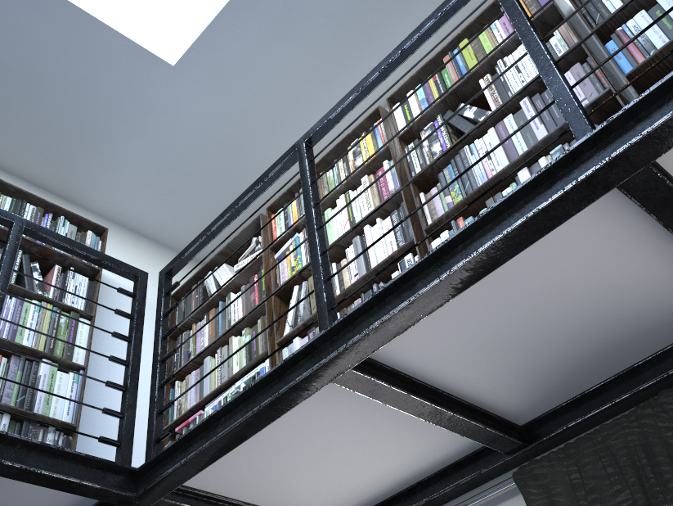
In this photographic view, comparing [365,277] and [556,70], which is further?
[365,277]

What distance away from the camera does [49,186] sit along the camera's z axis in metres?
4.04

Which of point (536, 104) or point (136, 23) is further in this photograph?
point (136, 23)

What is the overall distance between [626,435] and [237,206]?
147 centimetres

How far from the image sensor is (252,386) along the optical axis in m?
2.07

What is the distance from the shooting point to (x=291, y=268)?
347 cm

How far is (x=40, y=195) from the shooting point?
401 centimetres

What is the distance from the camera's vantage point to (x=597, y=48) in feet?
9.29

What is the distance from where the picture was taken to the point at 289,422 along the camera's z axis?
2231mm

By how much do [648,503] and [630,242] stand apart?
73 cm

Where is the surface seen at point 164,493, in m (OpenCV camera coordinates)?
(-0.54, 0.75, 2.32)

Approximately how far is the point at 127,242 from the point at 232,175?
0.77 metres

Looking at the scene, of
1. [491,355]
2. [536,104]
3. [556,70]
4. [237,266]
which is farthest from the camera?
[237,266]

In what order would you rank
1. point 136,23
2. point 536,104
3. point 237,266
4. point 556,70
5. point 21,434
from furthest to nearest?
point 237,266, point 136,23, point 21,434, point 536,104, point 556,70

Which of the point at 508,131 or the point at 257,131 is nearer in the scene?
the point at 508,131

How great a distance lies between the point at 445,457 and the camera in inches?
99.3

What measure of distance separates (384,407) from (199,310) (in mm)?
1936

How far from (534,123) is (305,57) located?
1.41m

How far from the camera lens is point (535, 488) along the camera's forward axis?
2289mm

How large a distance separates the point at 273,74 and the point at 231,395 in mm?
1606

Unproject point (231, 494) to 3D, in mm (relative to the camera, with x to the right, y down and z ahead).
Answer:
(-362, 826, 2550)

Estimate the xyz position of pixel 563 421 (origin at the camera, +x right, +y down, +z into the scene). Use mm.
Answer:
(710, 525, 2345)

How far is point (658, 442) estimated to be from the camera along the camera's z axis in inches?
80.3
